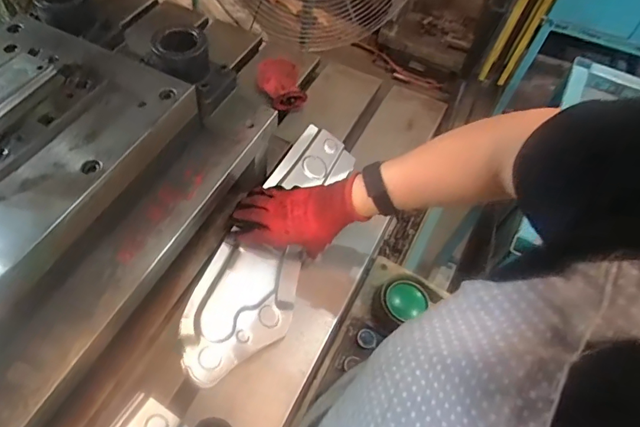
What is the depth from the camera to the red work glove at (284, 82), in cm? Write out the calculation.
Edges: (281, 57), (281, 112)
Actual span across the view ≈ 10.5 cm
Apparent span = 112 - 57 = 55 px
Focal length ≈ 440 px
Distance = focal length × actual span / apparent span = 440 × 10.5 / 55 = 84.0 cm
